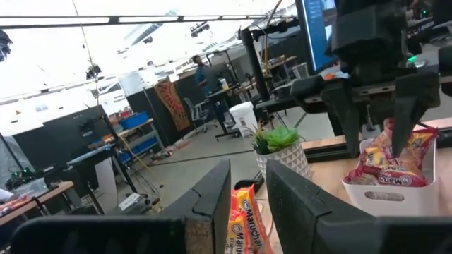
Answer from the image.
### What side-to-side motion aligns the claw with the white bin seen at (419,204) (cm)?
Right 29 cm

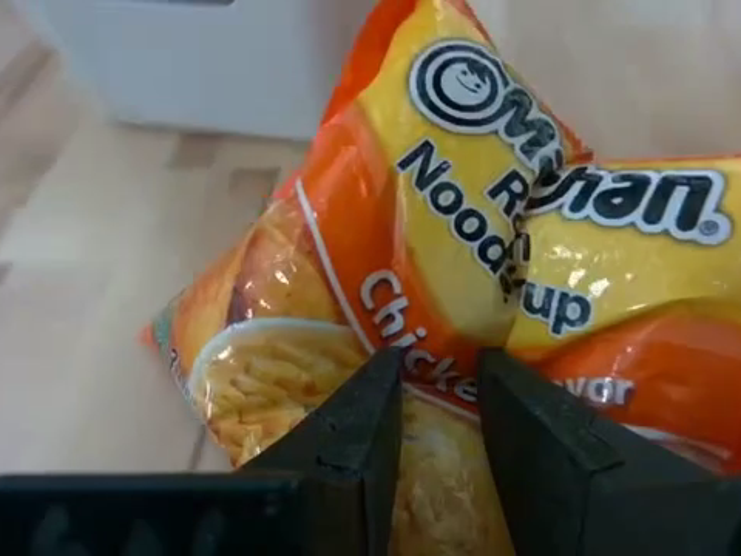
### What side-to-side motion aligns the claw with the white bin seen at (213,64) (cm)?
Left 7 cm

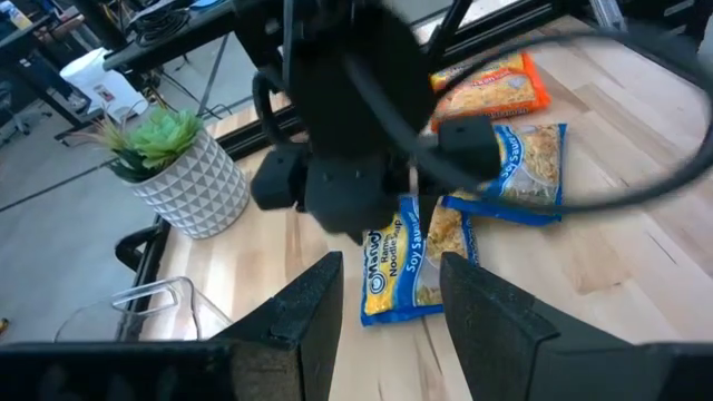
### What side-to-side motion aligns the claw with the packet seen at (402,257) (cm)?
Right 3 cm

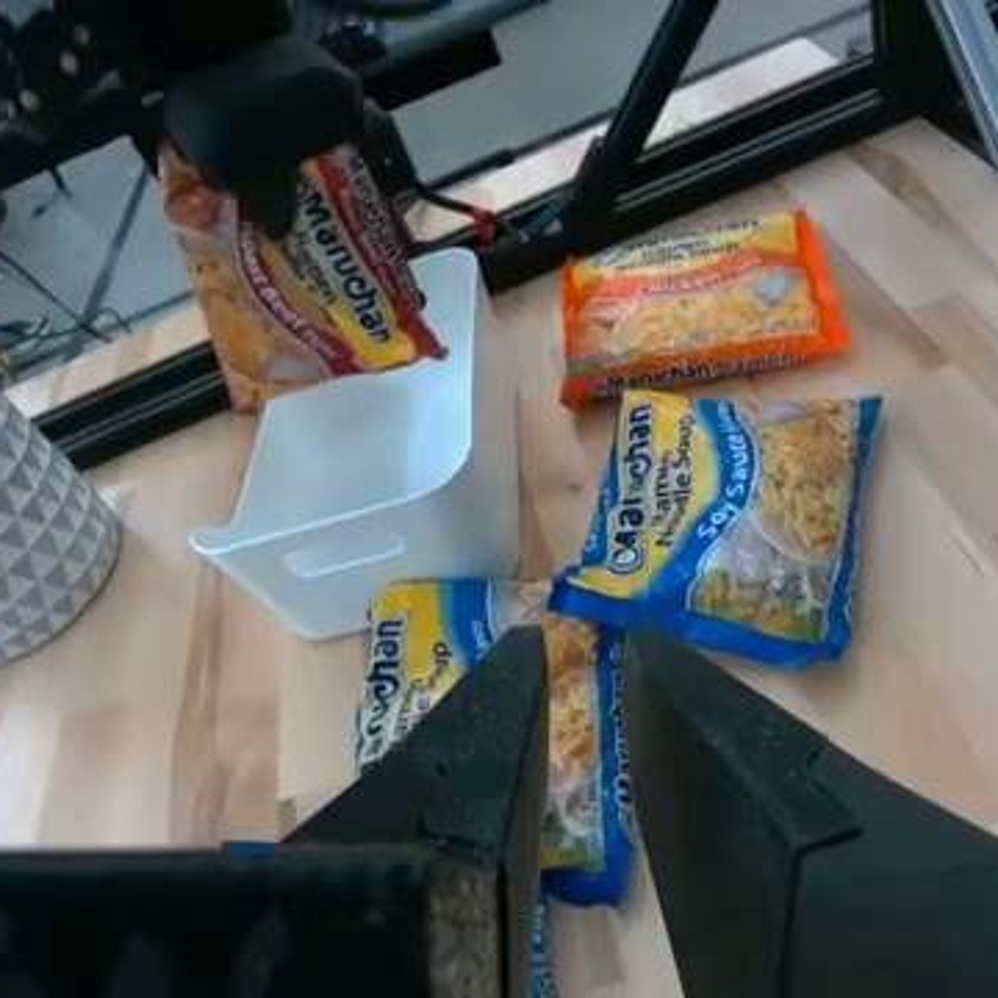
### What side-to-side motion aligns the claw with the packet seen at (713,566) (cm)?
Right 7 cm

